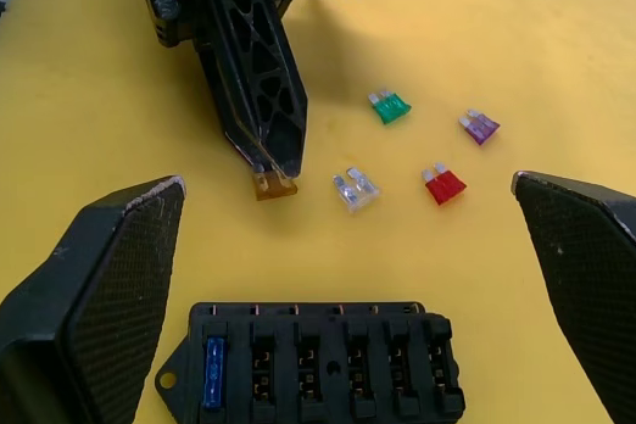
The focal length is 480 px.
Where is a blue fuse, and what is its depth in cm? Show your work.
Position in the image: (215, 347)
Edges: (211, 409), (216, 338)
Apparent span = √((216 - 211)² + (409 - 338)²) = 71 px
Physical span ≈ 2.0 cm
Depth = focal length · physical span / apparent span = 480 · 2.0 / 71 = 13.5 cm
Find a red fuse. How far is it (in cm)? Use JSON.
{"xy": [445, 187], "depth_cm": 23.4}
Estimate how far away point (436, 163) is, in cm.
24.6
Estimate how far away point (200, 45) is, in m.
0.21
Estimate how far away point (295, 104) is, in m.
0.19
